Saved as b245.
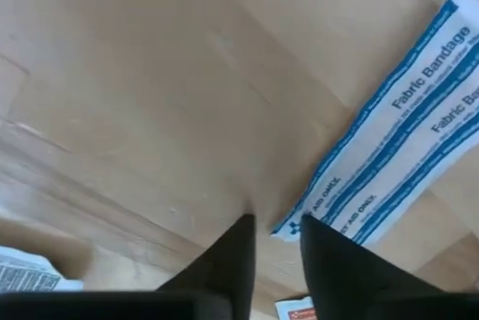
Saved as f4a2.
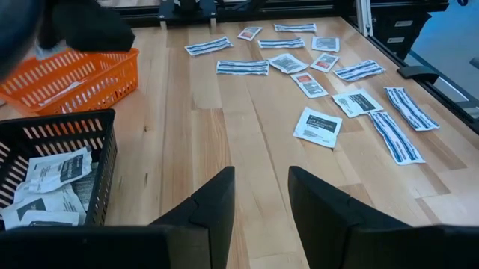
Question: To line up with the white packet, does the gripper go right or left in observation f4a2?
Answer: right

